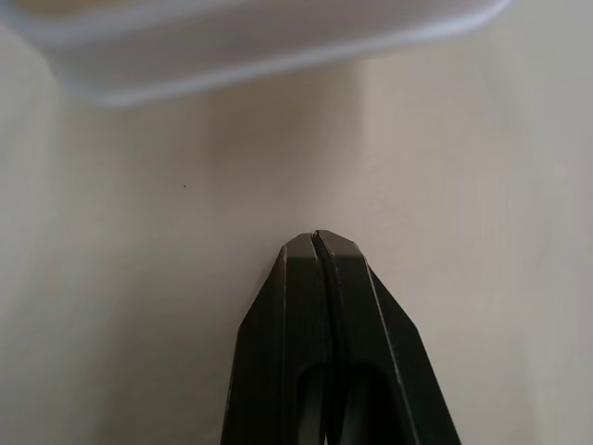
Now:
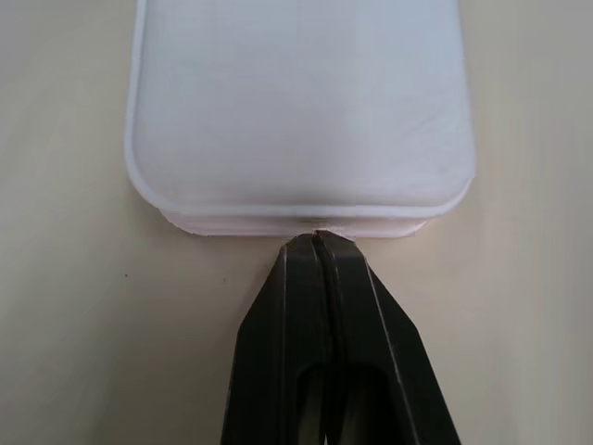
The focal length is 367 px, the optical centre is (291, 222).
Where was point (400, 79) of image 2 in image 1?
out of view
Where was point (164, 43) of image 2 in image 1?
out of view
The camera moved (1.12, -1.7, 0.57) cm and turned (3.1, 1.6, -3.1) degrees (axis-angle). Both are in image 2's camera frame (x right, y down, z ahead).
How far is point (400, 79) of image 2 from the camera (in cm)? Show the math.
Same point in image 1: out of view, so can't triangulate
Depth by eye ≈ 9.8 cm
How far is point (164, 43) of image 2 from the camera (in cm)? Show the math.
Same point in image 1: out of view, so can't triangulate
Depth by eye ≈ 9.3 cm
